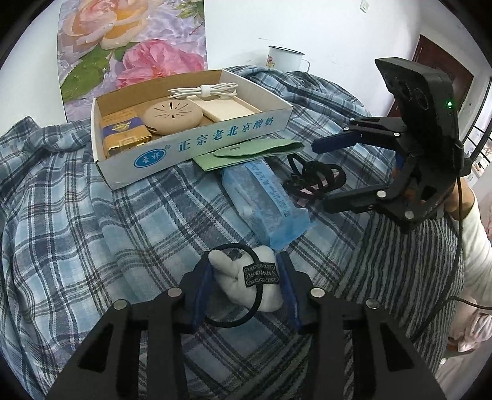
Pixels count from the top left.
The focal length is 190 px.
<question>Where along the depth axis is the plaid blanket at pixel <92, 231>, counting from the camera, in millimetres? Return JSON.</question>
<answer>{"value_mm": 124}</answer>
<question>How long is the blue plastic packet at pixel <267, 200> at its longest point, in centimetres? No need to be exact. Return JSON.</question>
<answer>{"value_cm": 7}</answer>
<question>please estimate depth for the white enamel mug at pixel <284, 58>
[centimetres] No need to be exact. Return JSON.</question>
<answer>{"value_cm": 39}</answer>
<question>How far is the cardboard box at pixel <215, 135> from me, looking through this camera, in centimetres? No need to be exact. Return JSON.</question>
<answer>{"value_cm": 18}</answer>
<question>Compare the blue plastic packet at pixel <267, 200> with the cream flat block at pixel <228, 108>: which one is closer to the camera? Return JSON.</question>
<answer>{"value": "blue plastic packet"}</answer>
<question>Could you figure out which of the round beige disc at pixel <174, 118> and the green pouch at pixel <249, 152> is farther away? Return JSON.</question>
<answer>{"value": "round beige disc"}</answer>
